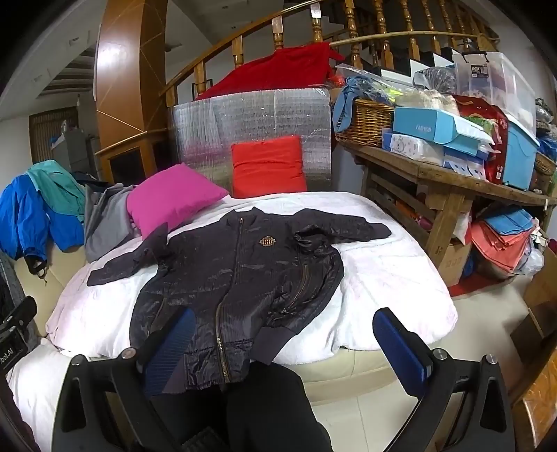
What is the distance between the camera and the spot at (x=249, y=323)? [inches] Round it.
13 in
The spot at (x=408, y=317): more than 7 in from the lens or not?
Yes
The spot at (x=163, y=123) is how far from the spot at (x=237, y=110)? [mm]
526 mm
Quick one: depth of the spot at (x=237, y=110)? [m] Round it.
1.11 m
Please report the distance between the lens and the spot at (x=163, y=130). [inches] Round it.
44 in
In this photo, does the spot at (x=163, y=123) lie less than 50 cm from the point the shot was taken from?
No
